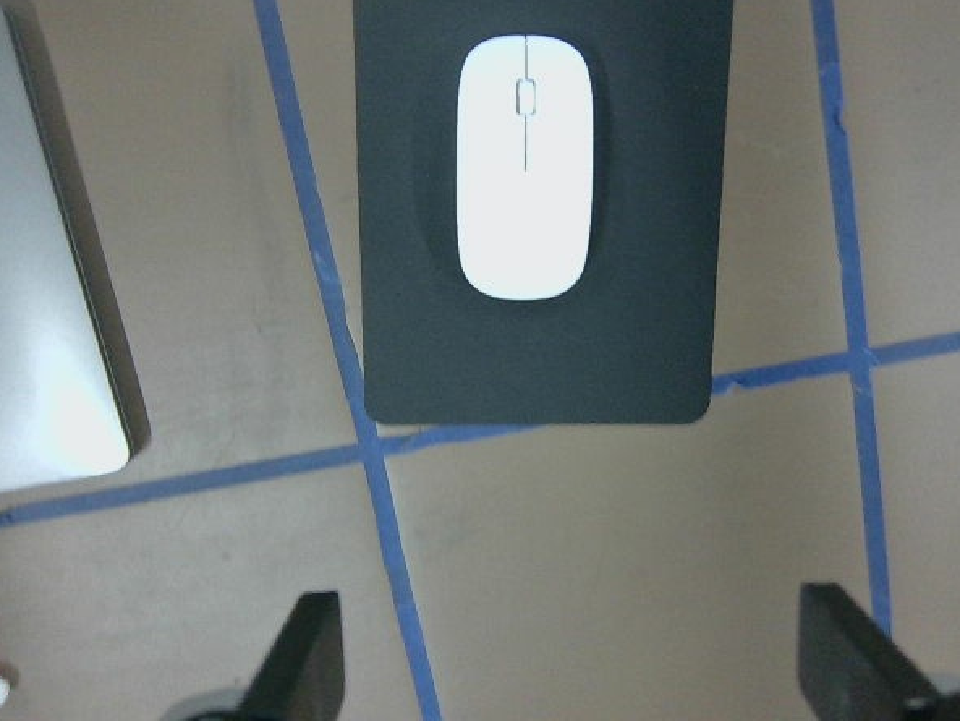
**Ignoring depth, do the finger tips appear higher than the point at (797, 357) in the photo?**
no

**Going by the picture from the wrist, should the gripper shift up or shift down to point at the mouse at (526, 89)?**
up

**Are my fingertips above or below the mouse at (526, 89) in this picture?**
below

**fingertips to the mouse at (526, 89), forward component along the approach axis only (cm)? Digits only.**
17.1

